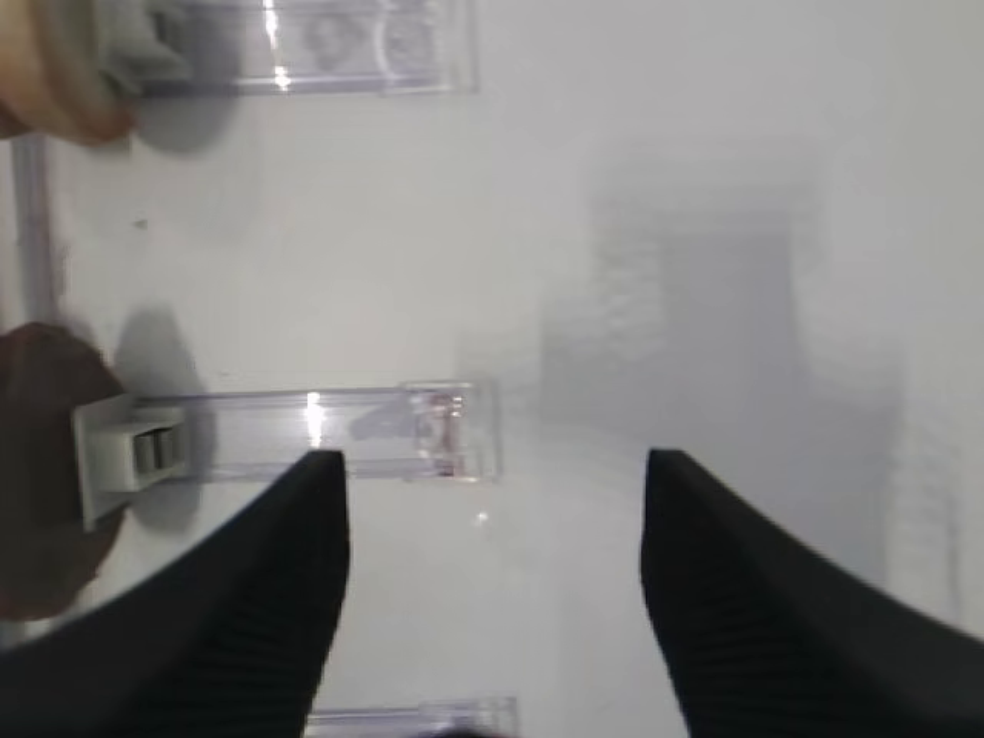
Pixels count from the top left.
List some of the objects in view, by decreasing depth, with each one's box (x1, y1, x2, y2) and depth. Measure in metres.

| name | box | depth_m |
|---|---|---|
| clear plastic strip | [140, 381, 498, 481] | 0.289 |
| clear plastic strip | [141, 0, 477, 97] | 0.280 |
| white plastic clip | [72, 395, 189, 530] | 0.250 |
| white plastic clip | [95, 0, 192, 94] | 0.245 |
| beige round object | [0, 101, 29, 140] | 0.221 |
| beige round object | [0, 0, 134, 145] | 0.211 |

